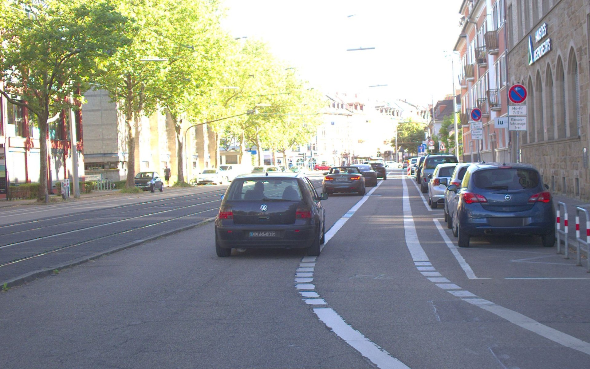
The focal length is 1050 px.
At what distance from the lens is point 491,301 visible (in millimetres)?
11450

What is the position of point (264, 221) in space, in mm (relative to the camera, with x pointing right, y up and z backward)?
(-439, -622, -16210)

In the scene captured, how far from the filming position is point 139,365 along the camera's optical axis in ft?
26.2

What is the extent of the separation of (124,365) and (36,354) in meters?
0.85

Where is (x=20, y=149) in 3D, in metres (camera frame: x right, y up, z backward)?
(-16.17, 1.85, -62.35)

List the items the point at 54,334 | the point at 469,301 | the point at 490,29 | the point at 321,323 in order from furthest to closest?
the point at 490,29 > the point at 469,301 > the point at 321,323 > the point at 54,334

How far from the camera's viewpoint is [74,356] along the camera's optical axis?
8336 millimetres

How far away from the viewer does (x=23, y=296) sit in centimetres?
1216

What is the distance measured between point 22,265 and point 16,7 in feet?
121

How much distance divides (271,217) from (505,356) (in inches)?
322

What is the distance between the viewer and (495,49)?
6606 centimetres

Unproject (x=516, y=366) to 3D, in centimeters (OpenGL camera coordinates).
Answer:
(167, -138, -787)

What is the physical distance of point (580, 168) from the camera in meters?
34.5

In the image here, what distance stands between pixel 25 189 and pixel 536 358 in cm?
5329

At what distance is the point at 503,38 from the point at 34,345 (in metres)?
50.5

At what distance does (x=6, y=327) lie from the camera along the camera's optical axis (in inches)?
391

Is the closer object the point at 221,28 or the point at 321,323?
the point at 321,323

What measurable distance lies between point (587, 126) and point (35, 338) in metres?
27.7

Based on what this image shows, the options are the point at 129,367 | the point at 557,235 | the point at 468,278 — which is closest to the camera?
the point at 129,367

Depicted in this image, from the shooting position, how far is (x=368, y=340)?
8.99m

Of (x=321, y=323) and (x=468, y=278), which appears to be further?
(x=468, y=278)

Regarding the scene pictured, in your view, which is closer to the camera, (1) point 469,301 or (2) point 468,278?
(1) point 469,301

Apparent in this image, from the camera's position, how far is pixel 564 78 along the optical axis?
3689 cm
